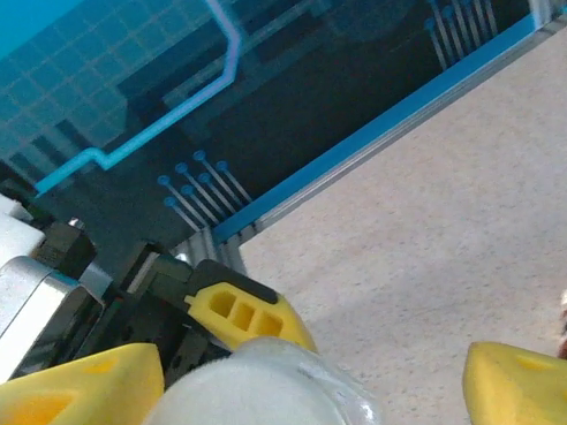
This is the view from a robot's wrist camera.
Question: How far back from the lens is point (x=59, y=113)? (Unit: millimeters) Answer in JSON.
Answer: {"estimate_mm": 665}

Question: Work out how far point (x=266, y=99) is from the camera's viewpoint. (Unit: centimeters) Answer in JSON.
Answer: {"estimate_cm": 73.5}

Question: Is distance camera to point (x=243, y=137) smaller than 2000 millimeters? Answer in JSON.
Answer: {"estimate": true}

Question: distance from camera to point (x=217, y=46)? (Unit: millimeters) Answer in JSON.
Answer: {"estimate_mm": 669}

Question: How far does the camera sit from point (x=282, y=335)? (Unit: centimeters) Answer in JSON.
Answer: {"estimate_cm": 19.0}

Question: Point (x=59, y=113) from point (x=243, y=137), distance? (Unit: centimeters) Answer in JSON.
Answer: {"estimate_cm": 27.7}

